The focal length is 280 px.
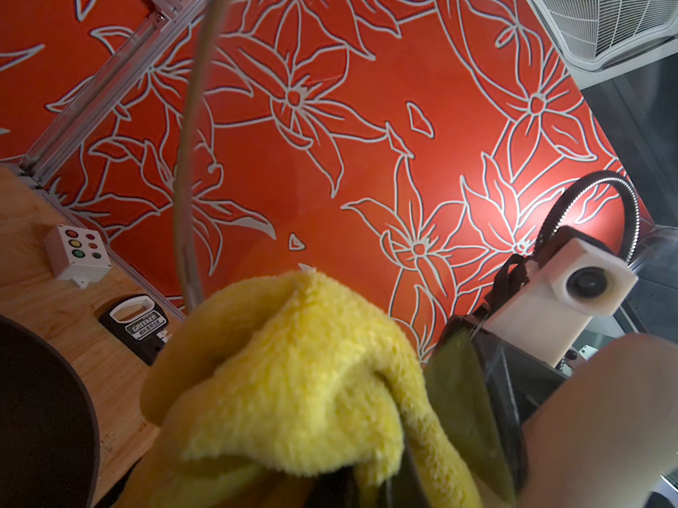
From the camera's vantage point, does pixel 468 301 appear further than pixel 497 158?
Yes

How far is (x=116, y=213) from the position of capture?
0.659 m

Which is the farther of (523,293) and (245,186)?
(245,186)

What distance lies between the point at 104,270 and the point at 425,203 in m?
0.614

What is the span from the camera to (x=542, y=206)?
0.620m

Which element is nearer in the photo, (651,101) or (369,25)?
(369,25)

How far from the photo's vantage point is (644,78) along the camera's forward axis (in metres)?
1.805

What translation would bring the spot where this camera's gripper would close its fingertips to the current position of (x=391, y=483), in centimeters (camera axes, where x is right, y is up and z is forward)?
(0.2, 0.0, -3.2)

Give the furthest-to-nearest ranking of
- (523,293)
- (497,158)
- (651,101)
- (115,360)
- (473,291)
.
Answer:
1. (651,101)
2. (473,291)
3. (497,158)
4. (115,360)
5. (523,293)

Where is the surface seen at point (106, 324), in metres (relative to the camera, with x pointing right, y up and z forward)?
(-0.359, -0.101, 0.487)

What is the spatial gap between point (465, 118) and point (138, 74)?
664 millimetres

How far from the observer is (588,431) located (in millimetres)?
96

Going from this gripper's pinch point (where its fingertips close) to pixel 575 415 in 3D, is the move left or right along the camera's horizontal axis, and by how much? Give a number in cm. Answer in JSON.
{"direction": "right", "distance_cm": 7.9}

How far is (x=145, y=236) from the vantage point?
669mm

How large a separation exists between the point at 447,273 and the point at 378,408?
0.651 m

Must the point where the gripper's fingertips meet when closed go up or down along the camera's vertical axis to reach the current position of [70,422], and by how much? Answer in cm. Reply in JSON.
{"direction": "down", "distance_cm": 10.6}

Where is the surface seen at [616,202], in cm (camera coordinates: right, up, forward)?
(66.7, 11.6, 61.3)

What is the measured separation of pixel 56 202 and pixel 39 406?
1.446ft

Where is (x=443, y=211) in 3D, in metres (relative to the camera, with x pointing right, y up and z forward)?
(0.242, 0.092, 0.632)

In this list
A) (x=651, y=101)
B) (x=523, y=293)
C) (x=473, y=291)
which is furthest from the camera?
(x=651, y=101)

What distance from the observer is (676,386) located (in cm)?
8.4

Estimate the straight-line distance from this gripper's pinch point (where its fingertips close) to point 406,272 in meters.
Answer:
0.594

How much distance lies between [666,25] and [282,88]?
6.217ft

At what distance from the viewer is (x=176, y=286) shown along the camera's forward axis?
0.694m

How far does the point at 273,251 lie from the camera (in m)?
0.668

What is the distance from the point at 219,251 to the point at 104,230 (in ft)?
0.785

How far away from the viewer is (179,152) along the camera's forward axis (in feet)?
2.045
